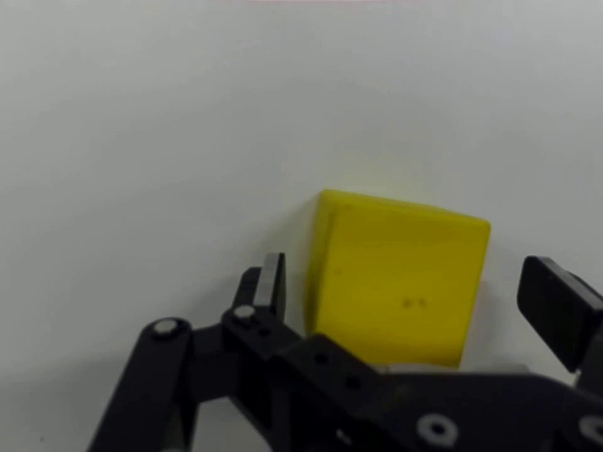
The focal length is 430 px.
- the point at x=592, y=93 z distance from camera: 17.6 centimeters
- camera depth of the yellow block seen at x=397, y=276: 14.2 centimeters
- the point at x=18, y=247 z-depth: 17.4 centimeters
